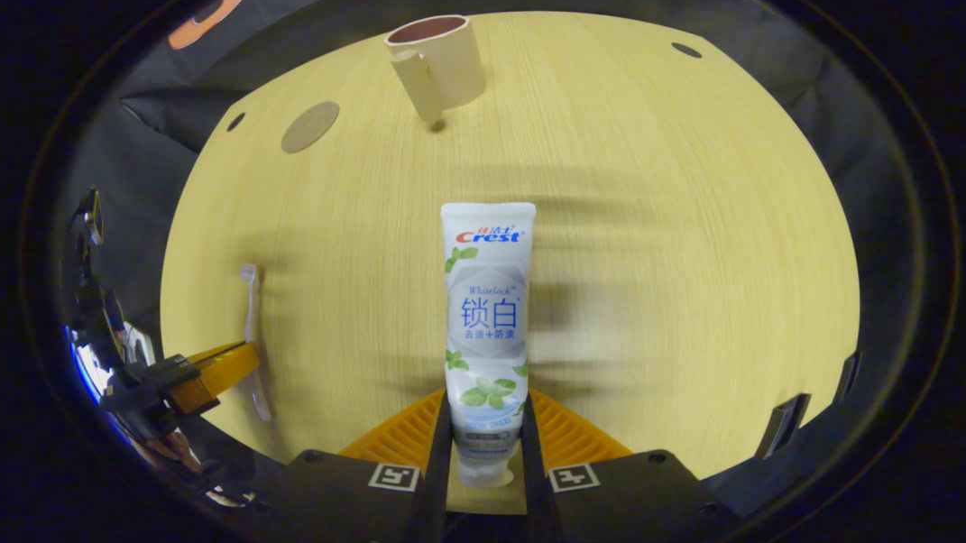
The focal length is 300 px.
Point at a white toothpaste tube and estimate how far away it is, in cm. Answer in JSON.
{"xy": [485, 228], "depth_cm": 11.0}
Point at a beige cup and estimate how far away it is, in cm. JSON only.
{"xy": [441, 81], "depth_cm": 16.1}
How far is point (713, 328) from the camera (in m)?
0.137
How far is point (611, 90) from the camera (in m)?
0.179
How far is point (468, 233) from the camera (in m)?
0.111
